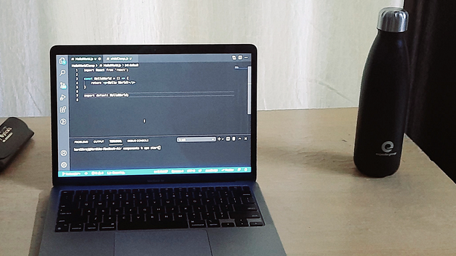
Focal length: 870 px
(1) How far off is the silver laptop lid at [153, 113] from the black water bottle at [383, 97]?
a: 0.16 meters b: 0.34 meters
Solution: b
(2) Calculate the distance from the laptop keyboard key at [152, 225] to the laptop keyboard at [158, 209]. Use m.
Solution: 0.04 meters
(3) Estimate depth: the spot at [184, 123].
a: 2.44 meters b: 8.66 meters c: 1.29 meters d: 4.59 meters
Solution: c
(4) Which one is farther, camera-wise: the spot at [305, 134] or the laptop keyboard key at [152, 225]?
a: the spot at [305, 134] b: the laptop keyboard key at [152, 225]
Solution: a
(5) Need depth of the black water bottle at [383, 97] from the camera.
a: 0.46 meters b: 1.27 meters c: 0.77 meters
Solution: b
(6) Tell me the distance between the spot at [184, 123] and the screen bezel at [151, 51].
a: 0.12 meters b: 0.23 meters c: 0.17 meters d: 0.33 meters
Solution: a
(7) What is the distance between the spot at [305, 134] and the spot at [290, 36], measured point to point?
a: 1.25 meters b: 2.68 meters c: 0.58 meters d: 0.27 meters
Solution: d
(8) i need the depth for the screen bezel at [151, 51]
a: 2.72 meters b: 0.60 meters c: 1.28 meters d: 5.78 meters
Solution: c
